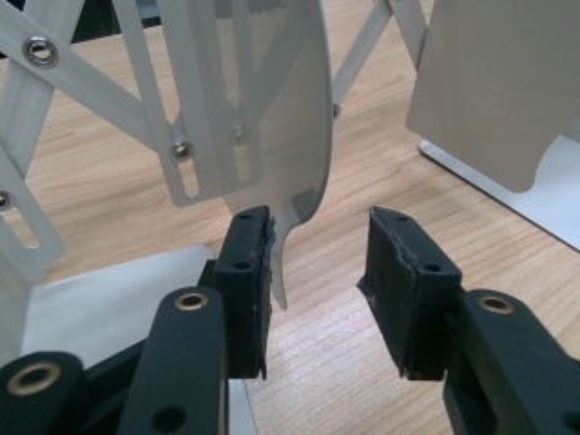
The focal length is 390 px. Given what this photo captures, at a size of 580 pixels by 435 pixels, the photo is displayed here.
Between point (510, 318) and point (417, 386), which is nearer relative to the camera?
point (510, 318)

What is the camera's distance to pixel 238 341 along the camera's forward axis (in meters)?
0.077

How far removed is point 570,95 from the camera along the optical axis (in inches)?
6.85

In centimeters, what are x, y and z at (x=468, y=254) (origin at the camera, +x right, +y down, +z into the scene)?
(8.4, 1.8, 18.7)

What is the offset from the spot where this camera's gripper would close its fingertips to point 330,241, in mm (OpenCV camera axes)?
(13, 4, 80)

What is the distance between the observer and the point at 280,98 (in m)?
0.092

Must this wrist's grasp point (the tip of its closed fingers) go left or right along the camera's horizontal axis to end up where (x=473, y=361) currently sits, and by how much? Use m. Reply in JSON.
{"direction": "right", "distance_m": 0.021}

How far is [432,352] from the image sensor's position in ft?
0.243

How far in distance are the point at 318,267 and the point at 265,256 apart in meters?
0.097

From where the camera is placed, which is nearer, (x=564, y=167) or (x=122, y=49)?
(x=564, y=167)

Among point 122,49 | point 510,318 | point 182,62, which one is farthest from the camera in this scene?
point 122,49

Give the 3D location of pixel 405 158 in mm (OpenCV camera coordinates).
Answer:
(70, -36, 242)

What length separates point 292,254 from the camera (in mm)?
188

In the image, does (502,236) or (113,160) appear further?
(113,160)

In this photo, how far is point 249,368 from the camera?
78mm

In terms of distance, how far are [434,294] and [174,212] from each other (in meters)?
0.164

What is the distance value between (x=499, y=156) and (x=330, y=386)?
14.9 cm

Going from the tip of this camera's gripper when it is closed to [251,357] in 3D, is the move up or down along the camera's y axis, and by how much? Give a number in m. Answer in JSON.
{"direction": "down", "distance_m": 0.020}

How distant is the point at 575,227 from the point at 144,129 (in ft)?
0.681

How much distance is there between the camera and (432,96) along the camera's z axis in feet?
0.745

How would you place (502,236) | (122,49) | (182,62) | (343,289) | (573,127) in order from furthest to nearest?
(122,49) → (573,127) → (502,236) → (343,289) → (182,62)

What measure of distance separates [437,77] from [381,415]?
176 millimetres

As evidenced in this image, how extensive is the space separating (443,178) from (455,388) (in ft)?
0.580

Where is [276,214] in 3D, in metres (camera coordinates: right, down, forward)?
(-0.004, -0.001, 0.113)

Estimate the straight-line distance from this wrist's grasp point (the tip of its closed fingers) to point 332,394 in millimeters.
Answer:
63

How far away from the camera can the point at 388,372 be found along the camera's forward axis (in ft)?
0.482

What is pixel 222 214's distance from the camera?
0.683 ft
